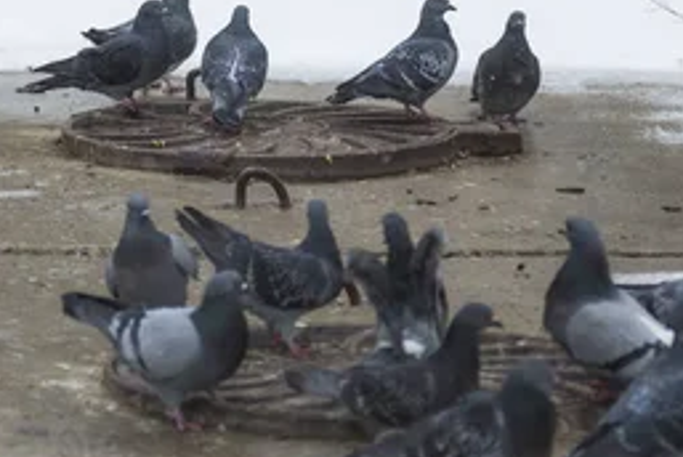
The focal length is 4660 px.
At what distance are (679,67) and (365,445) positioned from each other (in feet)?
33.1

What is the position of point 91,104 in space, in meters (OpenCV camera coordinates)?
(-0.79, -0.39, 14.66)

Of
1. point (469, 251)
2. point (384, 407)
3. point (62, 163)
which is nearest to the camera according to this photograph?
point (384, 407)

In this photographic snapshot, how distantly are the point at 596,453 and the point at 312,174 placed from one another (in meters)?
4.90

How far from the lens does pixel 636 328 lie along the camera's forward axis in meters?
8.19

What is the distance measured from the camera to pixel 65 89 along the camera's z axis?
1487 cm

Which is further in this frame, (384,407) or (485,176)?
(485,176)

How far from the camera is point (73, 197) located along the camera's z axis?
38.7 ft

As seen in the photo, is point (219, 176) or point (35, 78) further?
point (35, 78)

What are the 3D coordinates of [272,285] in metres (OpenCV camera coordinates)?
(-0.13, 0.11, 8.61)

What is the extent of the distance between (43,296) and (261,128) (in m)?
3.26

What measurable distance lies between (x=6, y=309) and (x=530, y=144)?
388 centimetres

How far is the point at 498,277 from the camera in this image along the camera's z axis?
10240 mm

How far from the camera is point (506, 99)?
44.4 ft

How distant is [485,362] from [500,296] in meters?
1.26

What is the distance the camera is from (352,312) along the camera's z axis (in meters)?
9.65

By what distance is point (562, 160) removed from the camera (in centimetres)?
1292

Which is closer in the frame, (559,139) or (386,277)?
(386,277)

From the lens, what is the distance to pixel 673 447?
731 cm

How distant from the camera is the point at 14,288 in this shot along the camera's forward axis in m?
10.0

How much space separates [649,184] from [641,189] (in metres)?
0.13

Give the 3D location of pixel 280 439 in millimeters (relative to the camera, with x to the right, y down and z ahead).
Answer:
(-104, 359, 7943)

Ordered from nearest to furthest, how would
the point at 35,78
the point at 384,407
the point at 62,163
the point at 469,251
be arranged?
the point at 384,407, the point at 469,251, the point at 62,163, the point at 35,78
